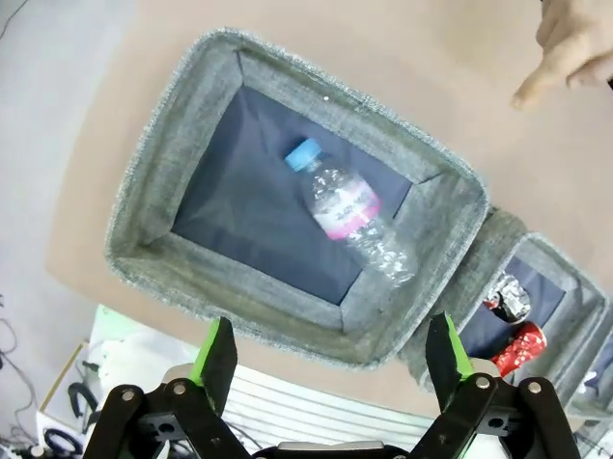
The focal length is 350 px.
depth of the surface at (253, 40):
22.6 cm
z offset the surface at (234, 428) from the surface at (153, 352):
10.8 cm
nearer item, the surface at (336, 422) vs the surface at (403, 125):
The surface at (403, 125)
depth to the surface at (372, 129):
32.6 cm
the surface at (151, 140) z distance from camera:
24.7 cm
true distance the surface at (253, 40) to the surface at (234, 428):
66.3 cm
